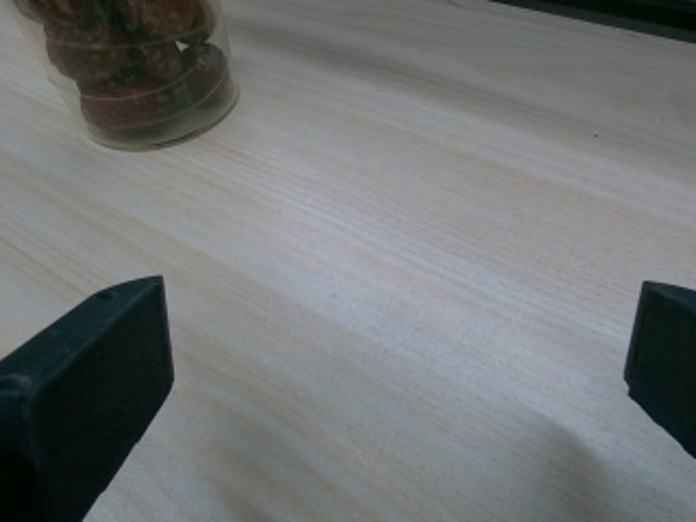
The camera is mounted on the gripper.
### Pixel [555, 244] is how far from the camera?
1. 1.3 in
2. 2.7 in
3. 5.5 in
3

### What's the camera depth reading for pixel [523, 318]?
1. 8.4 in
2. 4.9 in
2

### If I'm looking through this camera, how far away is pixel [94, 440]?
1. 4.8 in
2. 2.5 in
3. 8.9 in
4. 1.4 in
2

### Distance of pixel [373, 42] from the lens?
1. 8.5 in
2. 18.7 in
1

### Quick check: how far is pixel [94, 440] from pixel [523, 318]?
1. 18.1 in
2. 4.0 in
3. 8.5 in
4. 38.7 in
2

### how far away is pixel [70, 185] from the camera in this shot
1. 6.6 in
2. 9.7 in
1

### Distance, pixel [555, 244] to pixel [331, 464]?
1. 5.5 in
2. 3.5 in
2

